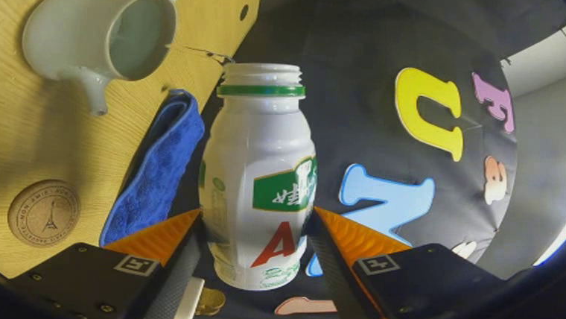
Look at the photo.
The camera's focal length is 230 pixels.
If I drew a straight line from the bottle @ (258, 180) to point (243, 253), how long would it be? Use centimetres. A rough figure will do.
5 cm
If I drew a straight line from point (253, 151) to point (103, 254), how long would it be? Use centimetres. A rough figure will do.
8 cm
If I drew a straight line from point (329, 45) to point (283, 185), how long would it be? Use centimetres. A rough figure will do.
56 cm
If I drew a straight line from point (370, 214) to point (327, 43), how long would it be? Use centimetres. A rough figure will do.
52 cm
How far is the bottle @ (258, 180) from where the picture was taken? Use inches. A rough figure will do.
4 in
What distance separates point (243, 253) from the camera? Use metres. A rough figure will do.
0.11 m
